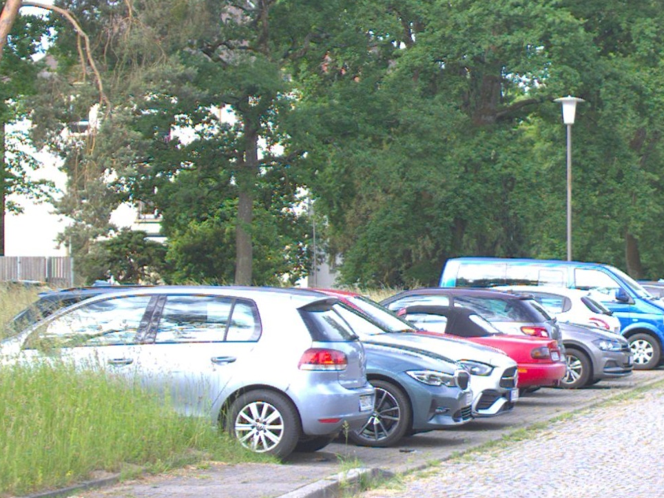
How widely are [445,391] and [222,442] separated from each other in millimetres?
3863

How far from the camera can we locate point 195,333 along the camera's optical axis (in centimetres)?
2017

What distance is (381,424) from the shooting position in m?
20.2

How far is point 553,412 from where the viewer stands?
28.7 metres

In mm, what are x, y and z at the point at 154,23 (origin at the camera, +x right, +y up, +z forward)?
(-5323, 6742, 71158)

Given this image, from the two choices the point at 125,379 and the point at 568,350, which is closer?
the point at 125,379

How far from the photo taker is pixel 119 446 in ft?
55.1

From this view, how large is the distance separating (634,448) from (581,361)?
10.4 meters

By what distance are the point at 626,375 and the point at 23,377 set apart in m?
19.1

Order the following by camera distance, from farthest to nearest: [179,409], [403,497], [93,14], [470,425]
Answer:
[93,14] > [470,425] > [179,409] > [403,497]

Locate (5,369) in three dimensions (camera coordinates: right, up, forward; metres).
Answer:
(-2.24, -0.82, 16.22)

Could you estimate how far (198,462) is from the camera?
17724 mm

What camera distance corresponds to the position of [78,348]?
18.0m

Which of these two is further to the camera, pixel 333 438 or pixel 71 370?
pixel 333 438

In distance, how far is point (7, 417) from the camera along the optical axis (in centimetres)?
1610

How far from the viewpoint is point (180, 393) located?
19763 mm

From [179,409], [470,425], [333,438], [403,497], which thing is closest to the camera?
[403,497]

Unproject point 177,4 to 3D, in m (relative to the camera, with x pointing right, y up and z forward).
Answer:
(-4.64, 7.27, 71.03)

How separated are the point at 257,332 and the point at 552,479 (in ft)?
9.41

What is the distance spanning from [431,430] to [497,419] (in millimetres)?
2747

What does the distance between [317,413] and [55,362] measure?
10.9ft

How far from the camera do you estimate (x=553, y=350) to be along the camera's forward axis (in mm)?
29336

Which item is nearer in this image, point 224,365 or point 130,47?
point 224,365
